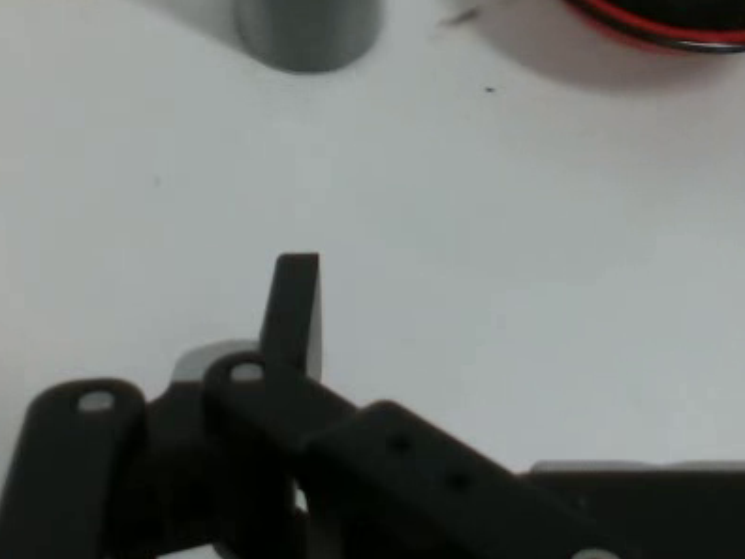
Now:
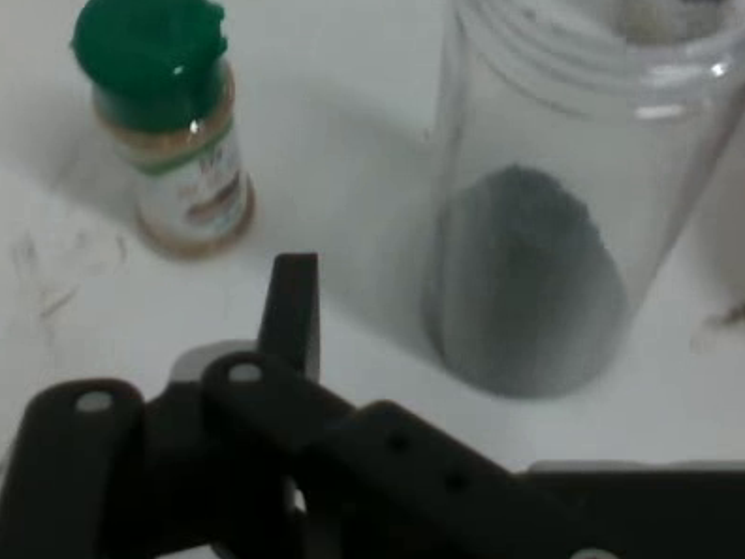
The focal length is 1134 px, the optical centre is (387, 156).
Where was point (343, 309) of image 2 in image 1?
[173, 15]
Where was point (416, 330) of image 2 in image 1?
[228, 29]
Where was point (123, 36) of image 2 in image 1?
out of view
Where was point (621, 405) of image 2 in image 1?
[375, 78]
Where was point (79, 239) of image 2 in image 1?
out of view
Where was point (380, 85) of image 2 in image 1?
out of view
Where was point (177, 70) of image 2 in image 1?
out of view
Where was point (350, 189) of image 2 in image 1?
out of view
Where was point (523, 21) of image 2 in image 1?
out of view
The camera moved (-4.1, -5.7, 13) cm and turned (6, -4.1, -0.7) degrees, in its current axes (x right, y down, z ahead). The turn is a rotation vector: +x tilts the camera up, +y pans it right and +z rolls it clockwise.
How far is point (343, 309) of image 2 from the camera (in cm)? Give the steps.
Match in image 1: (173, 15)
Lens distortion: small
Without the rotation = (173, 15) rotated by (-6, 4.1, 0.7) degrees = (258, 133)
Parallax in y = 133 - 309 = -176 px
Pixels from centre = 133 - 156 = -23 px
Depth = (focal length * move down - pixels from centre * move ahead) / parallax = (1134 * (-5.7) - (-23) * 13) / (-176) = (-6463.8 - (-299)) / (-176) = -6164.8 / (-176) = 35.0 cm
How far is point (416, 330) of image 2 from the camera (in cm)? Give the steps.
Match in image 1: (228, 29)
Lens distortion: small
Without the rotation = (228, 29) rotated by (-6, 4.1, 0.7) degrees = (312, 147)
Parallax in y = 147 - 330 = -183 px
Pixels from centre = 147 - 156 = -9 px
Depth = (focal length * move down - pixels from centre * move ahead) / parallax = (1134 * (-5.7) - (-9) * 13) / (-183) = (-6463.8 - (-117)) / (-183) = -6346.8 / (-183) = 34.7 cm
